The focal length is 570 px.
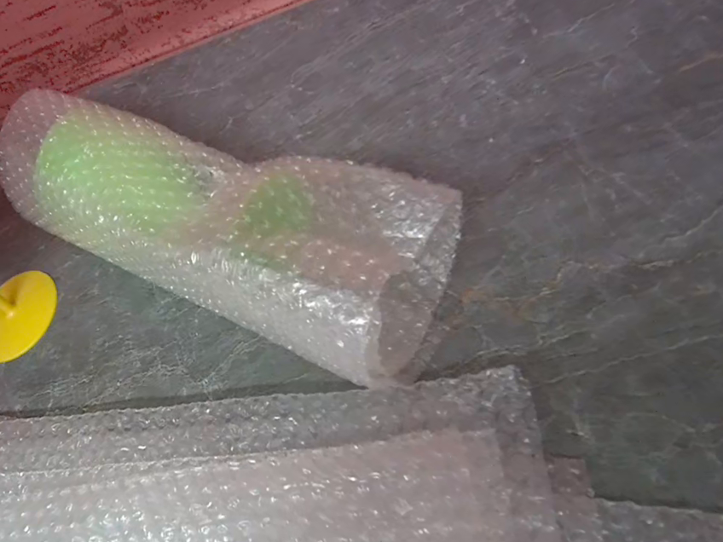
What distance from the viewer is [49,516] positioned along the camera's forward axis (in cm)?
27.6

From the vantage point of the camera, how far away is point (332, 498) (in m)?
0.255

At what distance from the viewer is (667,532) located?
0.256 metres

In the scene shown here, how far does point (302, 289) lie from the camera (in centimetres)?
26.0

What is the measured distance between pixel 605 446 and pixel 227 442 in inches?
6.77

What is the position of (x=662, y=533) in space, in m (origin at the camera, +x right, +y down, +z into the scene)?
(0.114, 0.098, 0.256)

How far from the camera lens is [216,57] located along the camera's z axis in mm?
498

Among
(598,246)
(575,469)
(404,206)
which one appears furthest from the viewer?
(598,246)

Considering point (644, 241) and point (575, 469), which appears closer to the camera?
point (575, 469)

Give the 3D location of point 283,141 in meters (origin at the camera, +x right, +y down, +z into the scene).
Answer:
(-0.060, -0.087, 0.426)

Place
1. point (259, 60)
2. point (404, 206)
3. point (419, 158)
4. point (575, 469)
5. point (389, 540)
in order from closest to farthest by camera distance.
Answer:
point (389, 540), point (575, 469), point (404, 206), point (419, 158), point (259, 60)

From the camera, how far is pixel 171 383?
0.337 metres

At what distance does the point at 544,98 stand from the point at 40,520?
37.6 centimetres

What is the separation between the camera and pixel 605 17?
419mm

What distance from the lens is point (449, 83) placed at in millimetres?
419

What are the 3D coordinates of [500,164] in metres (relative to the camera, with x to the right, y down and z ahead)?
(0.075, -0.057, 0.374)

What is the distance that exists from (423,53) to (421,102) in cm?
4.6

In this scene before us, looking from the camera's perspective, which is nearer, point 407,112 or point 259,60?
point 407,112

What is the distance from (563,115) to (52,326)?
1.168 ft

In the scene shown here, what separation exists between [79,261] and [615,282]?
34.5 cm

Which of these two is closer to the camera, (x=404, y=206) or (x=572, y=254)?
(x=404, y=206)

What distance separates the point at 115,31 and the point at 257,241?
36.6 centimetres

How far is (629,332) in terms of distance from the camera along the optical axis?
0.306 m
